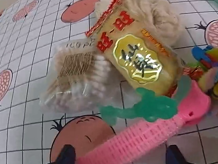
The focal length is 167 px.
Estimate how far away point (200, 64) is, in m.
0.111
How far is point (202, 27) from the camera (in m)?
0.164
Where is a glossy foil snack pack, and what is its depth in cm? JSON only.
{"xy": [138, 55], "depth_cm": 11.8}
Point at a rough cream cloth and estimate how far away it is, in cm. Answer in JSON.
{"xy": [156, 12], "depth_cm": 15.9}
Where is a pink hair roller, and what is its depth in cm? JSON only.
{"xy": [128, 143], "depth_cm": 10.7}
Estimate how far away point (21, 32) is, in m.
0.251
